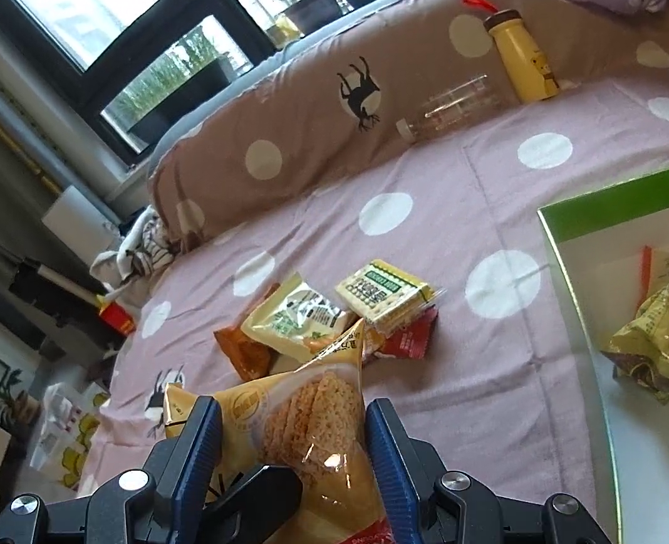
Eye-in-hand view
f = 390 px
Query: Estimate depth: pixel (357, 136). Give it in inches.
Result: 23.3 inches.
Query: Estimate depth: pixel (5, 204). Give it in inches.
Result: 42.1 inches.
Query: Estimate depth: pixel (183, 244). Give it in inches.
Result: 29.2 inches.
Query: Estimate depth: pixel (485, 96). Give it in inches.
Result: 19.2 inches.
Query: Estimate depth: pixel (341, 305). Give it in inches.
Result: 15.1 inches.
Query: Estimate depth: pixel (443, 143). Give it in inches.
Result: 19.3 inches.
